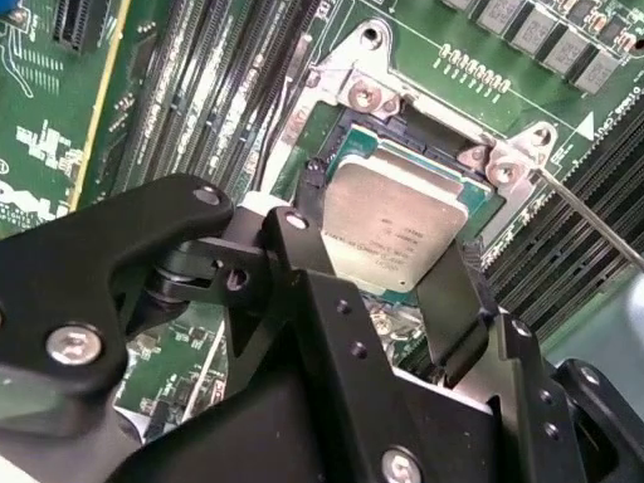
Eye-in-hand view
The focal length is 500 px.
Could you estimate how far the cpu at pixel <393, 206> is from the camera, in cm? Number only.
14.5
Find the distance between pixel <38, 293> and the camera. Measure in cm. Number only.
6.9
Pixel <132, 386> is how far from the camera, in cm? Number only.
21.6
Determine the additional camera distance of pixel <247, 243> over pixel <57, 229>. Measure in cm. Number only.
2.8
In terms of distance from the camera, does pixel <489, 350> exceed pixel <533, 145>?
no
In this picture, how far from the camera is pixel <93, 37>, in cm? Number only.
13.0
